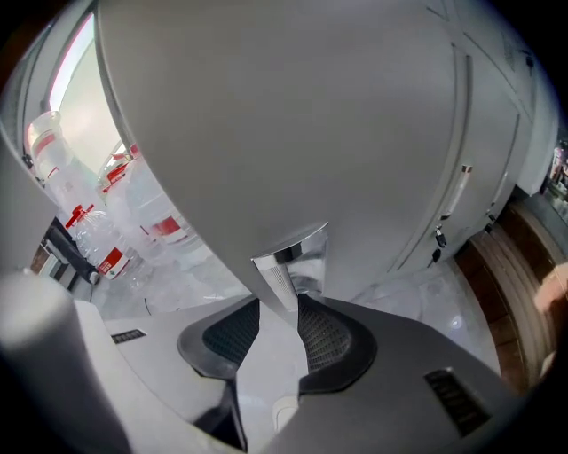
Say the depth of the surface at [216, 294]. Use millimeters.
403mm
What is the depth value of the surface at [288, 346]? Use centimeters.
26.3cm
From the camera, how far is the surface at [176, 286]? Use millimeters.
451mm
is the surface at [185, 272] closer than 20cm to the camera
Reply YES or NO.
NO
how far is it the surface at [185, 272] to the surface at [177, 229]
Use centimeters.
22.5cm
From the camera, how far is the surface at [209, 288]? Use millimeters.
426mm
